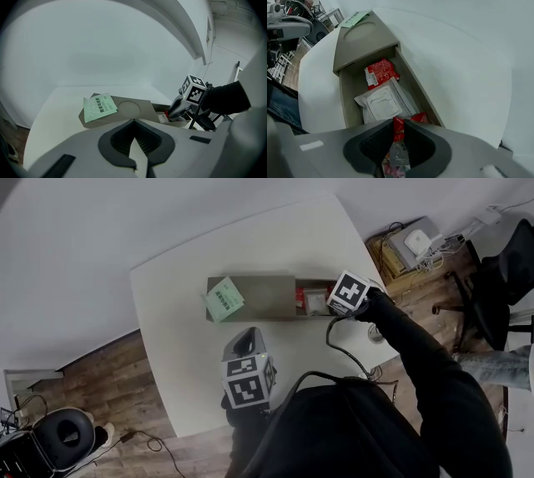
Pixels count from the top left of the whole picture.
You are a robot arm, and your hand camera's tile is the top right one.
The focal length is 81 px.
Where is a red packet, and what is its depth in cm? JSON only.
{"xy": [380, 72], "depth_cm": 15.0}
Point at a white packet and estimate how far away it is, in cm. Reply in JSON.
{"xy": [383, 100], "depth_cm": 12.5}
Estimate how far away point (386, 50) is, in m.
0.140
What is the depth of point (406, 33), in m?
0.239
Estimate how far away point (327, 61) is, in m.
0.229
